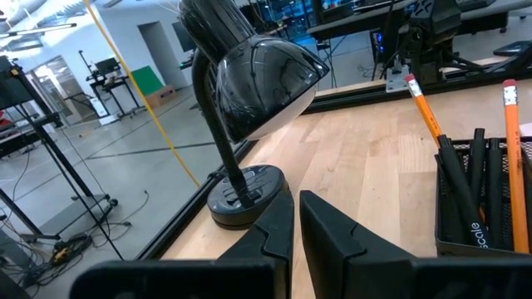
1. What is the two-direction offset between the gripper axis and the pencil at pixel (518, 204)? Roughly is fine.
14 centimetres right, 3 centimetres down
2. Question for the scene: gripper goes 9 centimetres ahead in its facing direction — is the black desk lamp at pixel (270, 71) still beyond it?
yes
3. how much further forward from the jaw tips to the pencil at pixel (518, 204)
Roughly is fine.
5 centimetres
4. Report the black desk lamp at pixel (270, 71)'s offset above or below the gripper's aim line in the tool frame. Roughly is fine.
4 centimetres up
